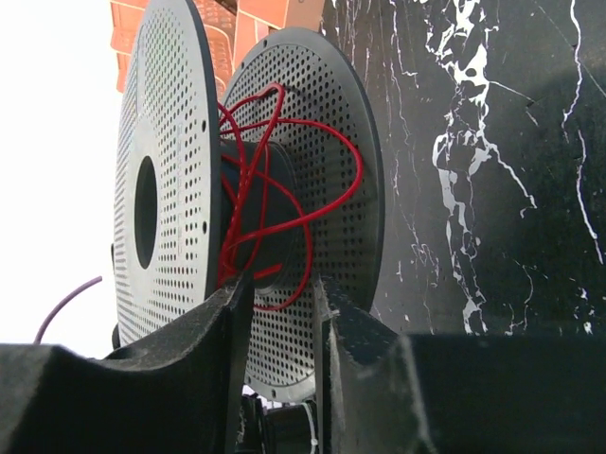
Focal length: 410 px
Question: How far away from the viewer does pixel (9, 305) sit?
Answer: I'd estimate 71.0 centimetres.

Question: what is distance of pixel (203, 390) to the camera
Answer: Somewhere near 7.1 centimetres.

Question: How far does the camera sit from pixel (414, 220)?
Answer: Close to 29.2 centimetres.

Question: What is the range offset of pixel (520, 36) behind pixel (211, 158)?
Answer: Pixel (520, 36) is farther by 7.0 centimetres.

